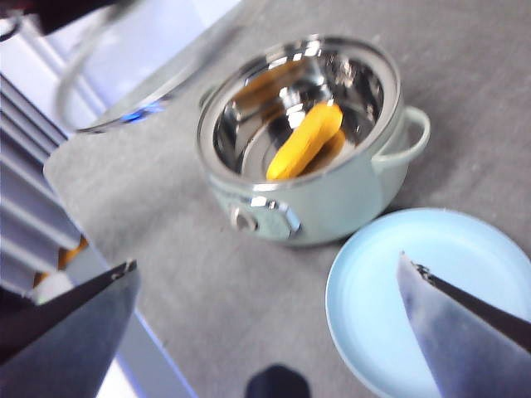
Please tell me the depth of the yellow corn as seen from the camera. Give it in inches. Format: JSON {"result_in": 18.0}
Please tell me the depth of the plate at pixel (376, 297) as seen from the camera. Give it in inches. Format: JSON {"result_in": 15.8}
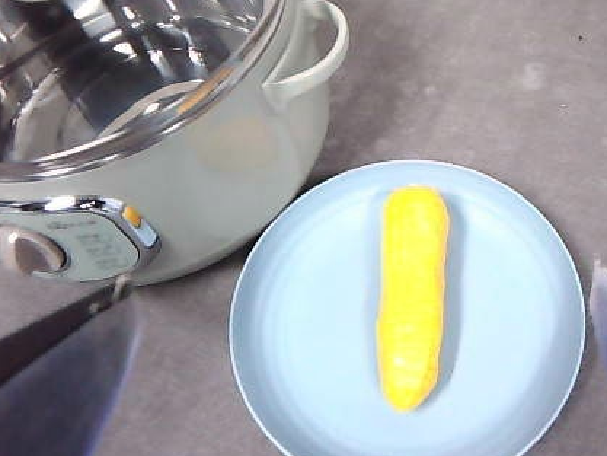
Please tell me the depth of the lid as seen from the camera. Give it in inches. Format: JSON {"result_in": 18.5}
Please tell me the depth of the corn as seen from the camera. Give it in inches. Format: JSON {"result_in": 14.2}
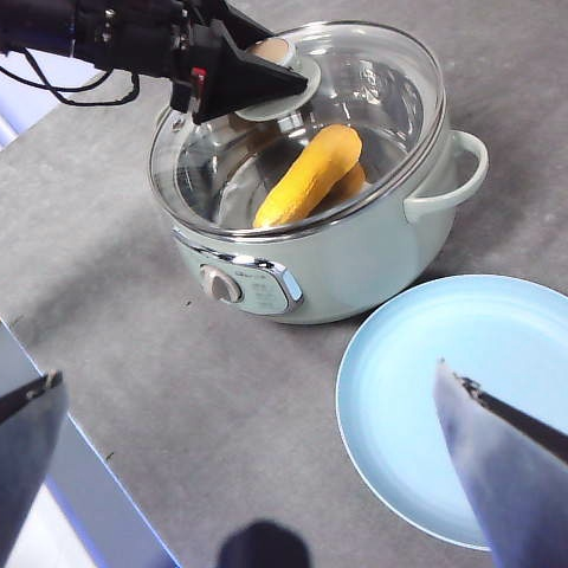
Please tell me the depth of the light-blue plate at pixel (507, 354) as seen from the camera. Give it in inches. Format: JSON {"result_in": 15.8}
Please tell me the depth of the sage-green steamer at pixel (340, 260) as seen from the camera. Give it in inches. Format: JSON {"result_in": 15.0}
